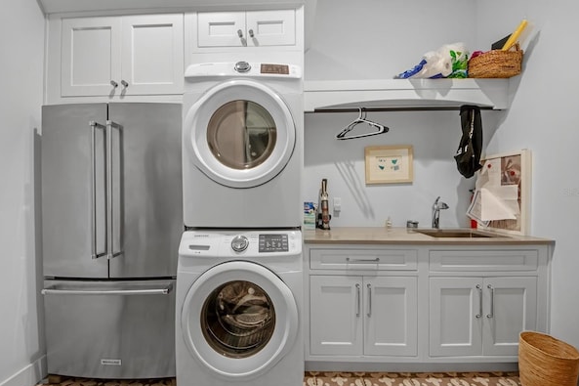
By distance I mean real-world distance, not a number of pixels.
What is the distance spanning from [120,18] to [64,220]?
4.60ft

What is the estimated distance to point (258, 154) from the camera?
1665mm

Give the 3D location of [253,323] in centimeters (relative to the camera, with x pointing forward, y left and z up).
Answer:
(163, 20, -73)

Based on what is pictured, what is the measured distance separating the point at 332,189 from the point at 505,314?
1.49 m

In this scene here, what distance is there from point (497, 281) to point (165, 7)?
114 inches

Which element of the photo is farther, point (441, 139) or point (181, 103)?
point (441, 139)

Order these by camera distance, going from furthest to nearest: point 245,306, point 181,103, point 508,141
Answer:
point 508,141, point 181,103, point 245,306

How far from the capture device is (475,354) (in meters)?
1.97

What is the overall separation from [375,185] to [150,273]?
190cm

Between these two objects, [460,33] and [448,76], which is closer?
[448,76]

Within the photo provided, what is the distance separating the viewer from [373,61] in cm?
265

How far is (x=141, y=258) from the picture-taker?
71.3 inches

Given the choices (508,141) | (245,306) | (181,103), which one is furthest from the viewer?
(508,141)

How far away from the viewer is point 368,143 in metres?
2.61

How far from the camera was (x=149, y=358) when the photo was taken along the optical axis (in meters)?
1.82

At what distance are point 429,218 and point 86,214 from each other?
262 cm

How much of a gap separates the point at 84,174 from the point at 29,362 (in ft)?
4.04

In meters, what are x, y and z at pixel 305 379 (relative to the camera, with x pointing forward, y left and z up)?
(1.96, -0.10, -1.24)

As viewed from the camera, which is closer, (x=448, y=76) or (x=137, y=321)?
(x=137, y=321)

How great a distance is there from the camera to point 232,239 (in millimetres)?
1585

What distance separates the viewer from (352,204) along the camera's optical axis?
2628 millimetres

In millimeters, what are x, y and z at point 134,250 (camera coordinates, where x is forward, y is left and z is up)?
(1809, 960, -355)

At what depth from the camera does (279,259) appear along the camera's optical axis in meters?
1.52
